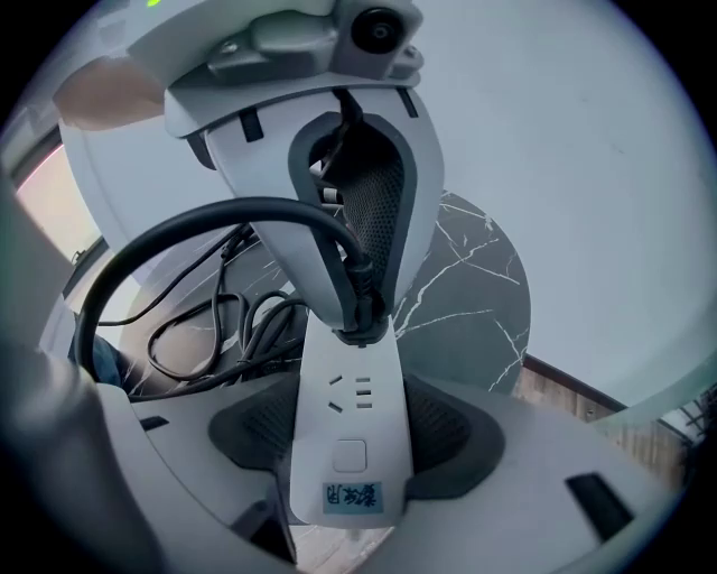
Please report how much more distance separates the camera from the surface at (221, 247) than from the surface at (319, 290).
6.5 inches more distance.
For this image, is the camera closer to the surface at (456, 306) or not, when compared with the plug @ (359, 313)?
no
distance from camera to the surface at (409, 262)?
Roughly 3.6 inches.
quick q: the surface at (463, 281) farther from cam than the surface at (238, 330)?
yes
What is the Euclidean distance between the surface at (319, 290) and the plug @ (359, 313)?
Somewhere around 1.1 inches.
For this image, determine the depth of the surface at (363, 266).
It's roughly 3.3 inches from the lens.
